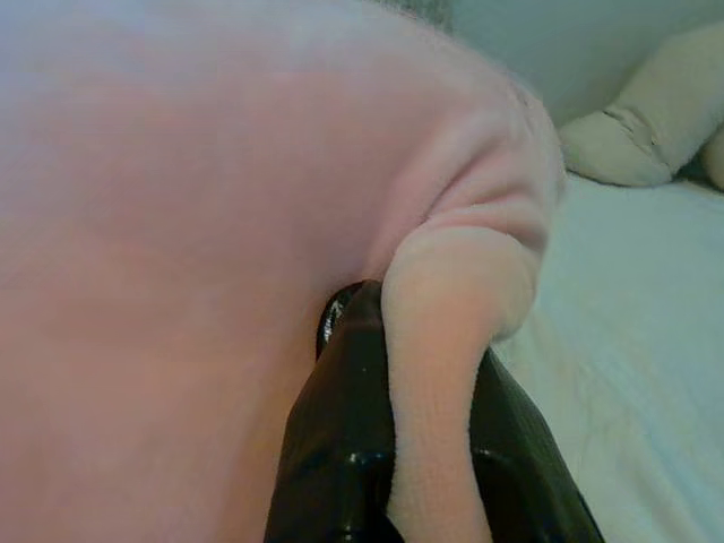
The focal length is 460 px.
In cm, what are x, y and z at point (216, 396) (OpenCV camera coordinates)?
(-2.8, 2.5, 9.1)

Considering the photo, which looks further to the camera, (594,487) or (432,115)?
(594,487)

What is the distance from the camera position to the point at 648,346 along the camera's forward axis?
1.551ft

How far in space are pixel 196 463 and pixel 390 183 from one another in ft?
0.225

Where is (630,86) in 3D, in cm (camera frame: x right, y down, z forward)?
(52.9, -35.8, 90.4)

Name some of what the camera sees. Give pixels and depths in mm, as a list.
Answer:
- pillow (226,226): 95 mm

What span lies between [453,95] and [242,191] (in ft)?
0.178

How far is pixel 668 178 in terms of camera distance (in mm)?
892

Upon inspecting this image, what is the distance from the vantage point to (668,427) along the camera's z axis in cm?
38.2

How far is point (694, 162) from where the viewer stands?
89.9cm

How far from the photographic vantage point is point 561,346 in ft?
1.501

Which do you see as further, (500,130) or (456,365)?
(500,130)

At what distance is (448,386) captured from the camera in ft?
0.198

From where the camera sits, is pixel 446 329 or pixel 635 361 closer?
pixel 446 329

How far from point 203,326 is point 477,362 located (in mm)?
57

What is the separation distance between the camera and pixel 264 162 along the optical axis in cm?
9.7

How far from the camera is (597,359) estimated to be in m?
0.447
